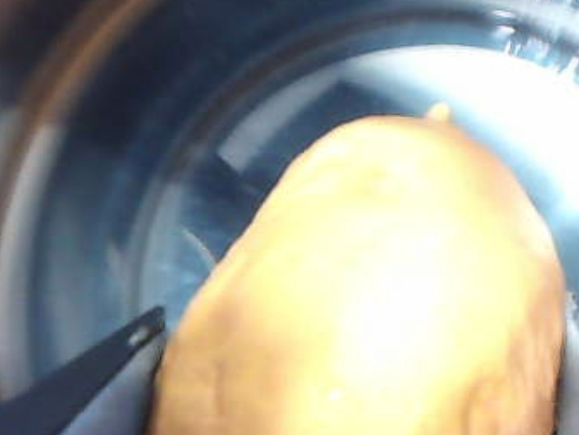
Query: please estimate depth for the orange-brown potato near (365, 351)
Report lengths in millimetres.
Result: 94 mm.
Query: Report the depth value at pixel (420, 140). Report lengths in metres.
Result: 0.117 m.
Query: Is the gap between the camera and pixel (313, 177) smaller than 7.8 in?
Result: Yes.
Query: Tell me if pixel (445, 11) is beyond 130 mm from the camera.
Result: Yes.
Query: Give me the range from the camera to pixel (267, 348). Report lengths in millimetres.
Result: 97 mm.
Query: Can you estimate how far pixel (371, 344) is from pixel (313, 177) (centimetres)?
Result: 3.2 cm.
